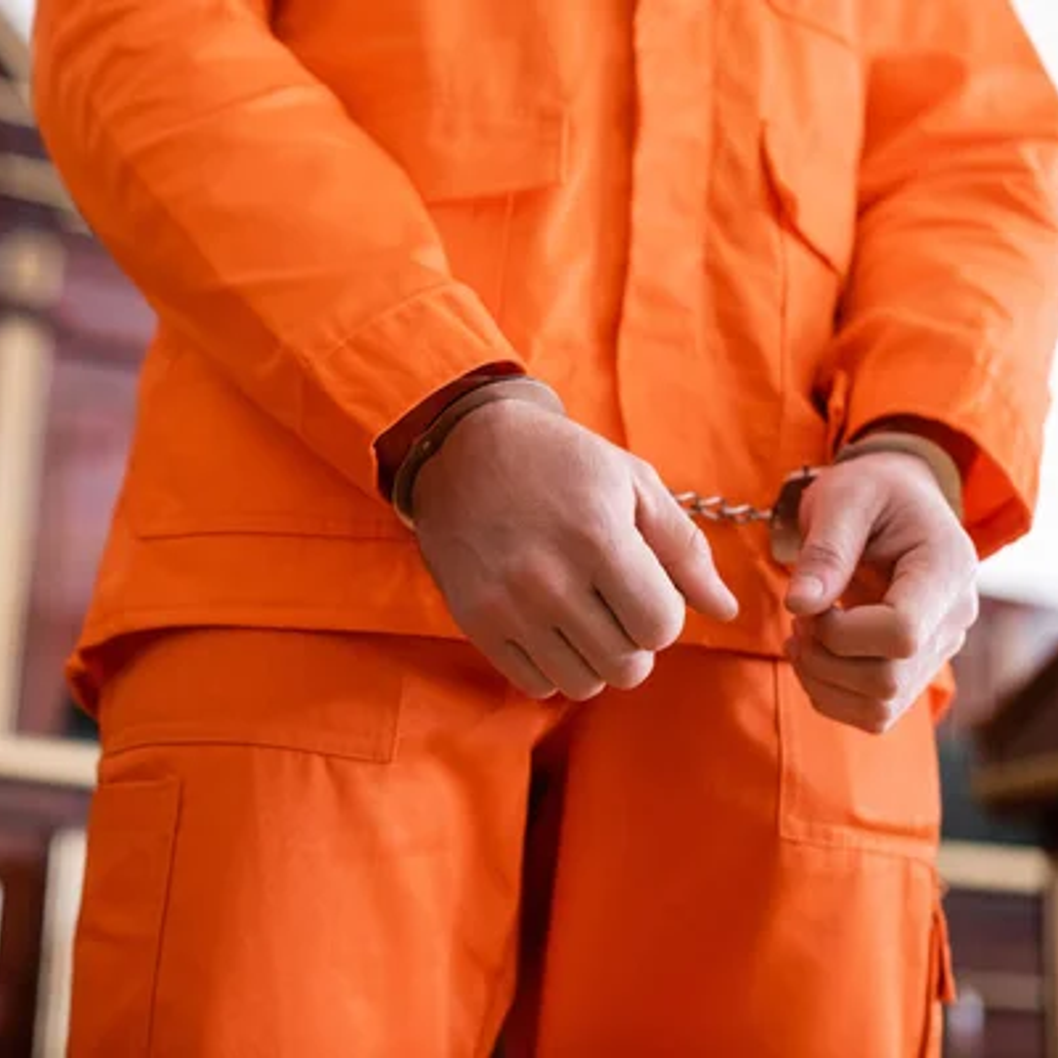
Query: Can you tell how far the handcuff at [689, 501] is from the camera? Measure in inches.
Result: about 41.6 inches
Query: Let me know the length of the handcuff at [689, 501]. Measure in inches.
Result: about 9.6 inches
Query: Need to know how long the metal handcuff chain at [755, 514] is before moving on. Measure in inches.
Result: about 2.1 inches
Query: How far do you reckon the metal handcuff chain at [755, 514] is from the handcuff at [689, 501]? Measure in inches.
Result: about 1.2 inches
